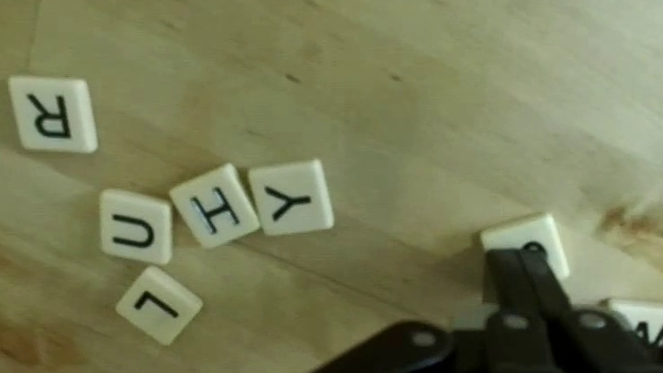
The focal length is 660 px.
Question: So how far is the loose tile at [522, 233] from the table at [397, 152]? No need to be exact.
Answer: ~0.04 meters.

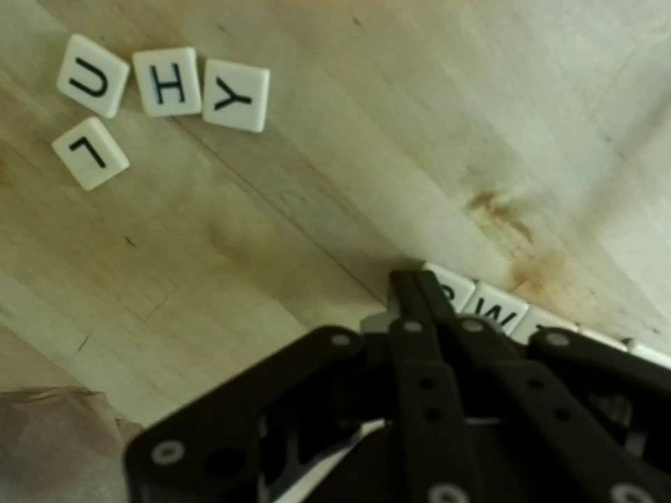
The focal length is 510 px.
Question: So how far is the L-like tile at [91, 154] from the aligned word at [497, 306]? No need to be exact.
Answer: ~0.14 meters.

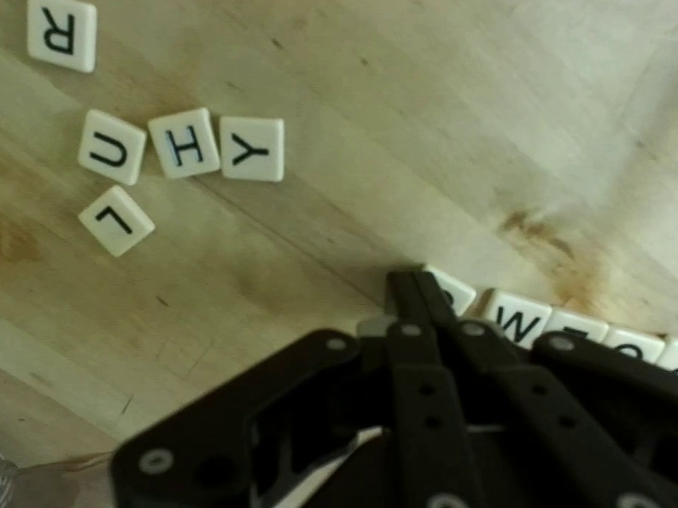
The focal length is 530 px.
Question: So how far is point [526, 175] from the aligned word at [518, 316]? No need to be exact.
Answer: ~0.05 meters.

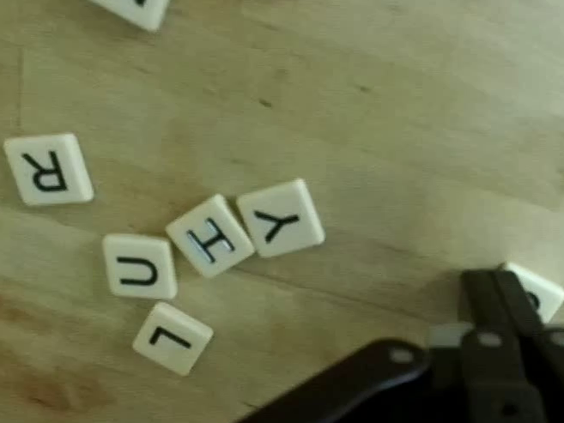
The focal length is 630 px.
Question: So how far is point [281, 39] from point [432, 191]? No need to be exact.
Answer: ~0.05 meters.

